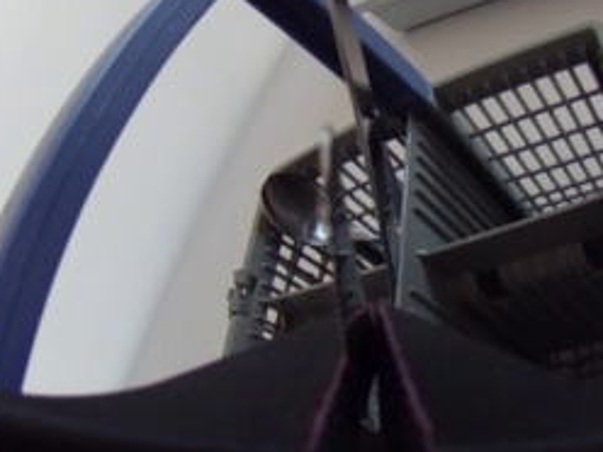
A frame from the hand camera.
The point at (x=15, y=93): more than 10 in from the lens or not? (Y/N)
Y.
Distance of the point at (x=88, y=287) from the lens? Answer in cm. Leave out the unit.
61.0
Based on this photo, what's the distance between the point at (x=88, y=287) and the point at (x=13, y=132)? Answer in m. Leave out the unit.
0.197
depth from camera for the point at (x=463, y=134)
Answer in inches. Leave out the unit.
7.4
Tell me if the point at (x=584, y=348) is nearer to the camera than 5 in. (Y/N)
N.
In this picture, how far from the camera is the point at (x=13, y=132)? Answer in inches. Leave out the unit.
22.1
